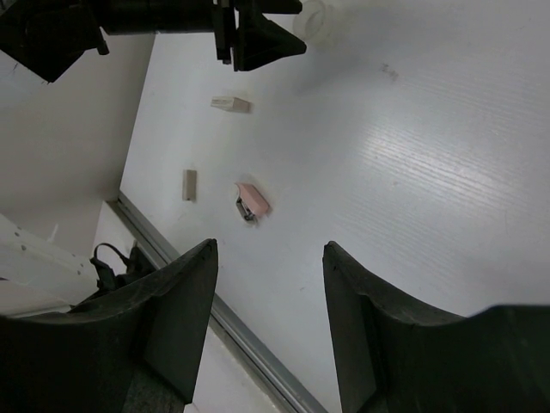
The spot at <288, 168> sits 45.1 cm from the camera.
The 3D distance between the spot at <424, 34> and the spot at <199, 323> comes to 35.0 cm.
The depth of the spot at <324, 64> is 41.6 cm.
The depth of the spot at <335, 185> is 40.2 cm.
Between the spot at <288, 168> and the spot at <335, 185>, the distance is 7.8 cm.
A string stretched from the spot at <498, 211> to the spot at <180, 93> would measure 55.1 cm.
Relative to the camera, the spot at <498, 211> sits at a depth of 29.2 cm.
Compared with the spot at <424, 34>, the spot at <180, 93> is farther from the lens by 29.1 cm.
